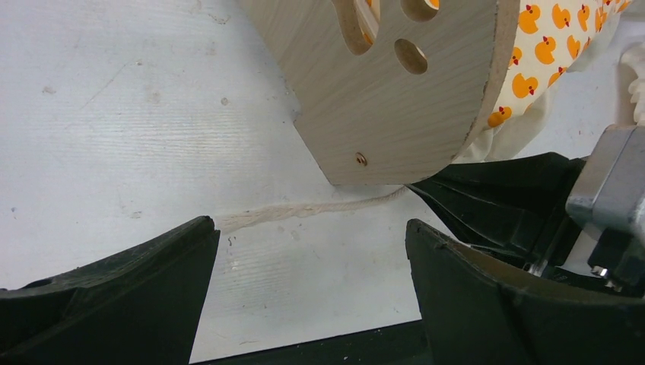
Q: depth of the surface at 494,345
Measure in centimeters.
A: 7.2 cm.
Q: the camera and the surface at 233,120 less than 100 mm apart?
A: No.
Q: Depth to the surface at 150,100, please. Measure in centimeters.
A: 28.7 cm.
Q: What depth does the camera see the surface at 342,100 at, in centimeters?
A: 21.4 cm.
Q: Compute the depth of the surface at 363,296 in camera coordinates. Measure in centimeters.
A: 35.2 cm.
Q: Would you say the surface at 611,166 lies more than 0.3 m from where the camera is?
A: No.
